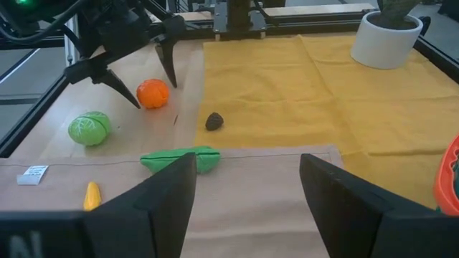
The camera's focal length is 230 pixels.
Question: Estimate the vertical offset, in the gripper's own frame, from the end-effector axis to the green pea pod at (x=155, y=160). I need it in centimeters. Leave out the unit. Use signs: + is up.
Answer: -7.8

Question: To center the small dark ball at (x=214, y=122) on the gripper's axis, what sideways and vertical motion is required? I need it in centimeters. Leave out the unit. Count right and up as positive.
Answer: -3.1, -5.7

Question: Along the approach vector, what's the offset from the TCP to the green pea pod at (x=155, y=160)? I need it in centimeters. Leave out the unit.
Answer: 14.9

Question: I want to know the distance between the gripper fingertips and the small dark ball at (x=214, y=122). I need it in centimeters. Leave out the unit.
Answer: 23.5

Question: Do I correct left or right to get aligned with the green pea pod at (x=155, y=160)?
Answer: left

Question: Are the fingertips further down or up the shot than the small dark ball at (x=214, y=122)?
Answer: down

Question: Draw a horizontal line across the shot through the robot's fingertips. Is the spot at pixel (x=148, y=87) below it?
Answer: no

